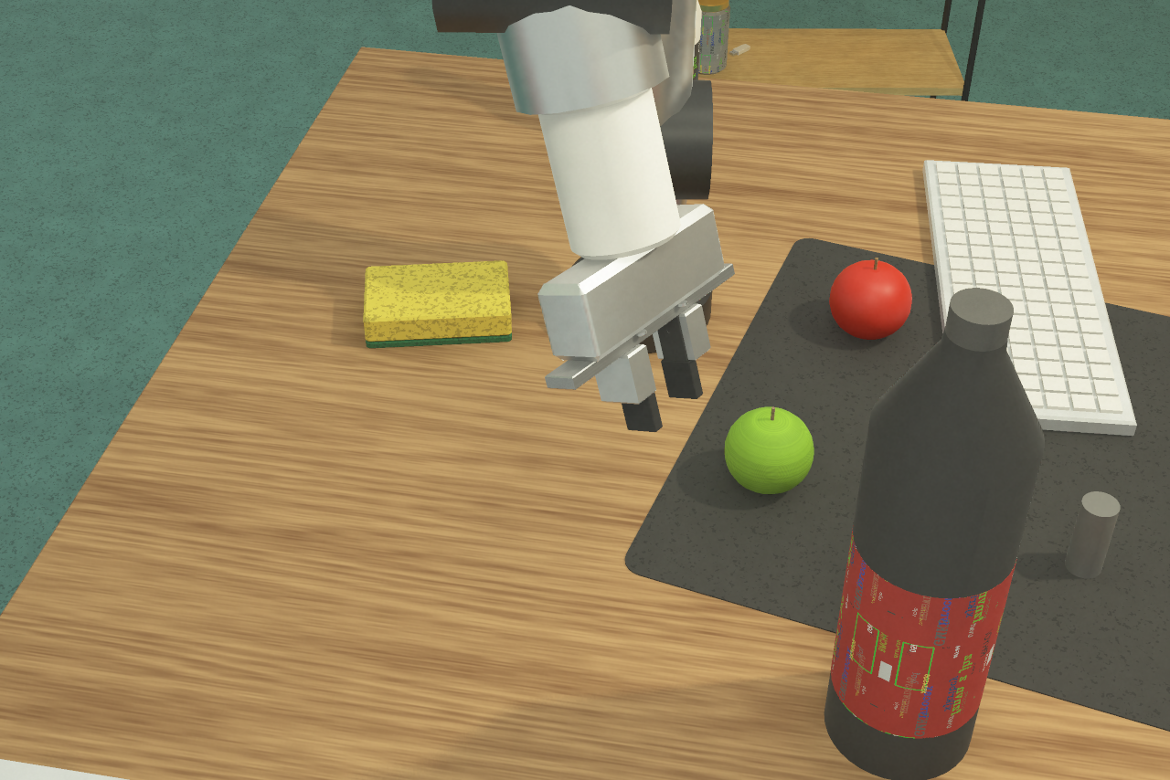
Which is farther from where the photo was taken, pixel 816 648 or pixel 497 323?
pixel 497 323

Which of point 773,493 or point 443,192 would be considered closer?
point 773,493

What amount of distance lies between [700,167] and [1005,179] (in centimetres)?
39.2

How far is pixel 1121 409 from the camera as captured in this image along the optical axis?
3.750 feet

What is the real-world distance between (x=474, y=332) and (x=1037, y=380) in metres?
0.43

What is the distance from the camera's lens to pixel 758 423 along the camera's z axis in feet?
3.51

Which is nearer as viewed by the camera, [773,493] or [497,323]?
[773,493]

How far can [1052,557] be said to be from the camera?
105.0 centimetres

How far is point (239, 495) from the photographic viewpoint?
1.10 meters

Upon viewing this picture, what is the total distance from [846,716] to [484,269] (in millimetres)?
512

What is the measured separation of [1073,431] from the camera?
1.15m

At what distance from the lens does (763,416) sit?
3.526ft

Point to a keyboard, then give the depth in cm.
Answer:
(1044, 281), 127.3 cm

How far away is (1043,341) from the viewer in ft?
3.96

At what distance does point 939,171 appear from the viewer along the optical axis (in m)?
1.40

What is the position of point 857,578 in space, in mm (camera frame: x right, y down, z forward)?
(147, 102, 845)

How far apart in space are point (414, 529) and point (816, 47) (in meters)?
2.16

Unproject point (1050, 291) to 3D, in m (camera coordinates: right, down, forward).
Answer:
(0.374, -0.079, 1.257)
